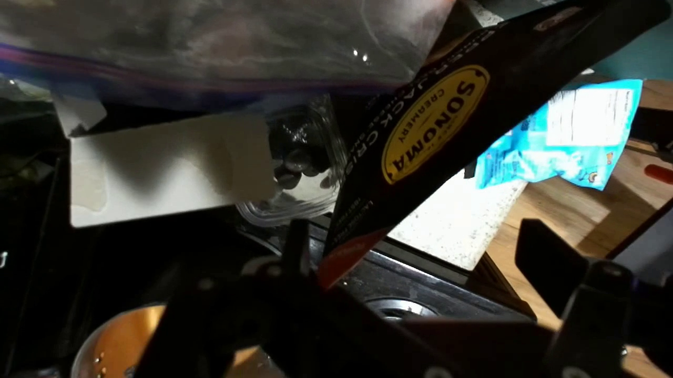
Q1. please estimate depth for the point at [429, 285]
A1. 501 mm

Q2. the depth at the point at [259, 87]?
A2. 199 mm

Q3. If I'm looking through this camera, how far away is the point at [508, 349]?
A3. 87 mm

